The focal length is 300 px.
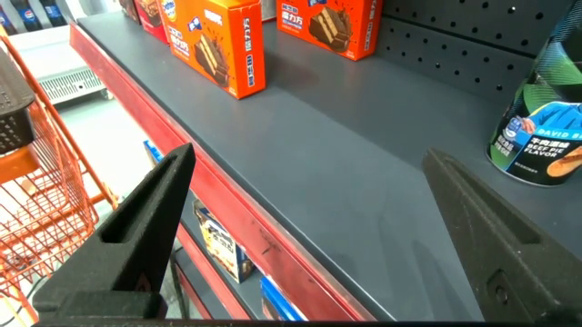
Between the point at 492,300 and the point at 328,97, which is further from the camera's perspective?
the point at 328,97

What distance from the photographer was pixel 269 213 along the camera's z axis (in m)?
0.24

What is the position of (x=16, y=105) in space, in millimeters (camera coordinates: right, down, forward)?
(-410, -81, 449)

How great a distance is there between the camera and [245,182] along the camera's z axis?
0.845ft

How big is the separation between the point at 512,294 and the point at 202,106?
31.7 cm

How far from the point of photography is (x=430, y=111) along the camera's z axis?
0.34 meters

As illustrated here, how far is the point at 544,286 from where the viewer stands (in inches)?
2.61

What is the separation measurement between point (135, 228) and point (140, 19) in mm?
516

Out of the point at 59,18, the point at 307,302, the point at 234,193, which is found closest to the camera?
the point at 307,302

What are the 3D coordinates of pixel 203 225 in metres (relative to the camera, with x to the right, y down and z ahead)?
(-0.164, 0.124, 0.567)

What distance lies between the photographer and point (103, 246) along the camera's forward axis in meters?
0.07

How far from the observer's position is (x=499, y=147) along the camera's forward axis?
0.27 m

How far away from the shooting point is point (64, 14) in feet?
4.90

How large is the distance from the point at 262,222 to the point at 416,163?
15.1cm

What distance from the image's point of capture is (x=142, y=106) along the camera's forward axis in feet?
1.22

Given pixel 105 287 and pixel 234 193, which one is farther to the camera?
pixel 234 193

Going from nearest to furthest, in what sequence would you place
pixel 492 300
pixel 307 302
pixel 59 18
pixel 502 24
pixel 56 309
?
pixel 56 309 → pixel 492 300 → pixel 307 302 → pixel 502 24 → pixel 59 18

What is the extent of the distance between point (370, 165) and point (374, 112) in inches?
3.40

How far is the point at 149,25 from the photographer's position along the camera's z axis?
18.40 inches

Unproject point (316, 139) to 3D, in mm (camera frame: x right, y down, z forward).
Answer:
(27, -21, 297)

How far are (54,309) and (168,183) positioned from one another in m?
0.04

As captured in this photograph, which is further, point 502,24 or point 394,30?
point 394,30

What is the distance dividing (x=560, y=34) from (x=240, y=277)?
21.85 inches
